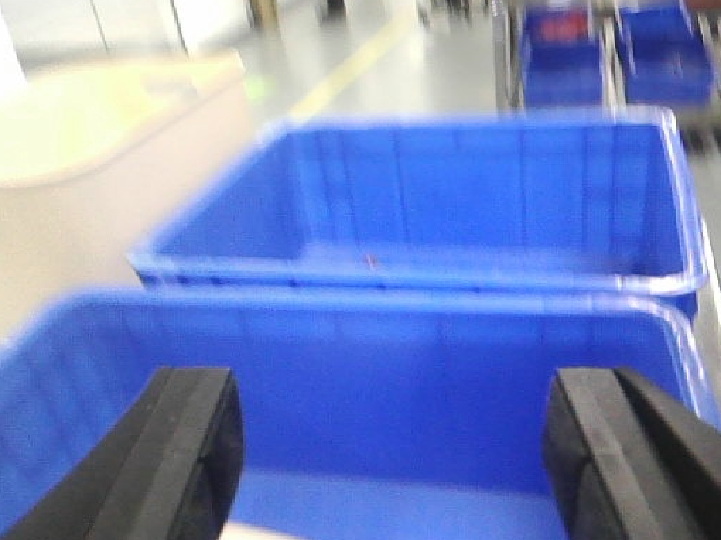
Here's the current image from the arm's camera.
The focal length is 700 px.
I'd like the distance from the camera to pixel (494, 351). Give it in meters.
0.449 meters
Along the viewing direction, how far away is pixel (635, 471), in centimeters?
9.4 centimeters
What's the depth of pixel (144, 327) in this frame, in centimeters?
51.1 centimeters
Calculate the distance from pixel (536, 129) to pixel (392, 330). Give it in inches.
13.9 inches
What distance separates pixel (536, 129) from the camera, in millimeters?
714 millimeters
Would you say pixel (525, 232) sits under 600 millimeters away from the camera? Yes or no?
no
